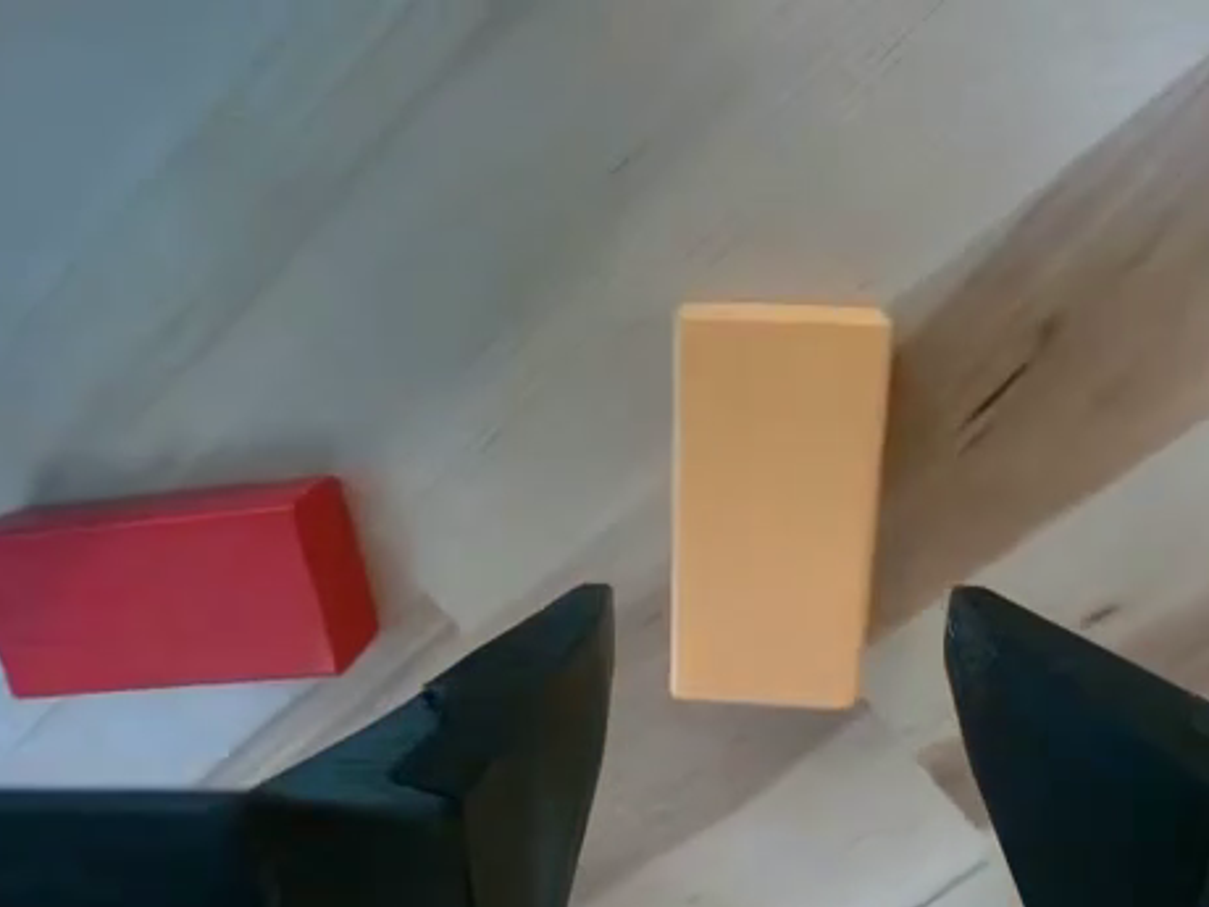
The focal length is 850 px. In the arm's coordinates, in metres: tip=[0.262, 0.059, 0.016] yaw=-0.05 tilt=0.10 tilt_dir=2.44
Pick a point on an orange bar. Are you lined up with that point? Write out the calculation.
Orange bar: pixel (779, 500)
Going straight down, the gripper lands at: (796, 571)
Offset right in the image ≈ -0.003 m
Offset up in the image ≈ 0.011 m
Image right, in the arm's axes = (cos(yaw), sin(yaw)) = (cos(-0.05), sin(-0.05)) = (0.999, -0.050)
Image up, in the arm's axes = (-sin(yaw), cos(yaw)) = (0.050, 0.999)
Move = offset right × image right + offset up × image up = -0.003 × (0.999, -0.050) + 0.011 × (0.050, 0.999) = (-0.002, 0.011) m
New position = tip + move = (0.262, 0.059) + (-0.002, 0.011) = (0.260, 0.070) m
Distance to move = √((-0.002)² + 0.011²) = 0.011 m
Lined up (within 0.02 m)? 0.011 < 0.02, so yes
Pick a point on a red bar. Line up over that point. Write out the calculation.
Red bar: pixel (164, 584)
Going straight down, the gripper lands at: (796, 571)
Offset right in the image ≈ -0.102 m
Offset up in the image ≈ -0.006 m
Image right, in the arm's axes = (cos(yaw), sin(yaw)) = (cos(-0.05), sin(-0.05)) = (0.999, -0.050)
Image up, in the arm's axes = (-sin(yaw), cos(yaw)) = (0.050, 0.999)
Move = offset right × image right + offset up × image up = -0.102 × (0.999, -0.050) + (-0.006) × (0.050, 0.999) = (-0.102, -0.001) m
New position = tip + move = (0.262, 0.059) + (-0.102, -0.001) = (0.160, 0.058) m
Distance to move = √((-0.102)² + (-0.001)²) = 0.102 m
Lined up before moving (within 0.02 m)? 0.102 ≥ 0.02, so no
